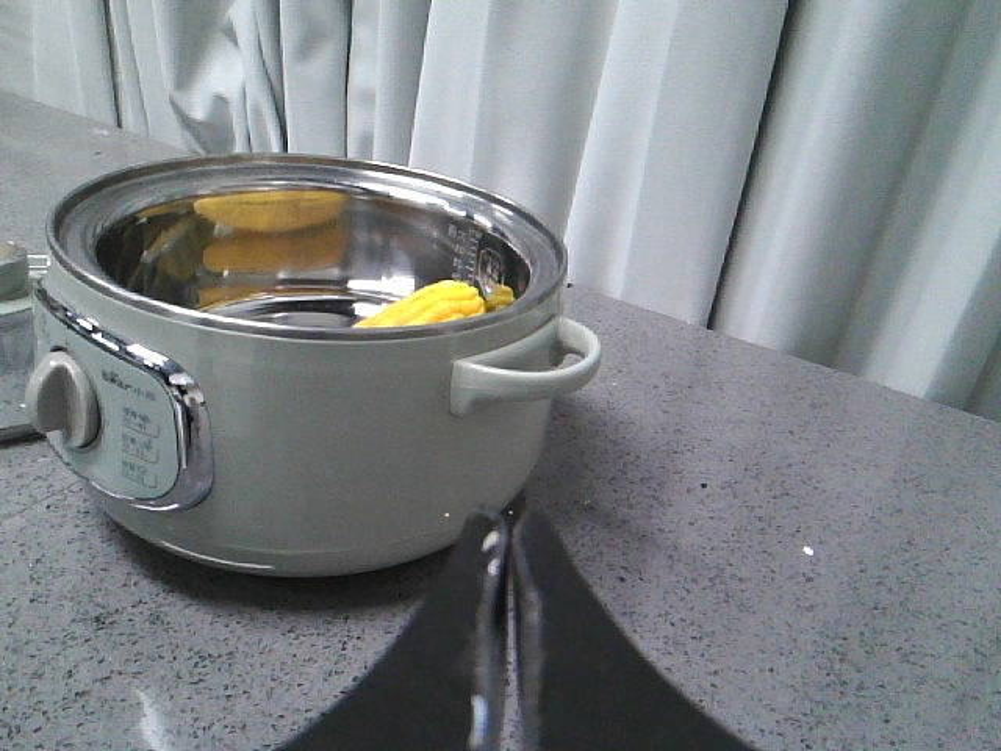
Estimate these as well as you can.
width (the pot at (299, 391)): 22 centimeters
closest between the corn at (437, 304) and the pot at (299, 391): the pot
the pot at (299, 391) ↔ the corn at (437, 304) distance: 14 centimeters
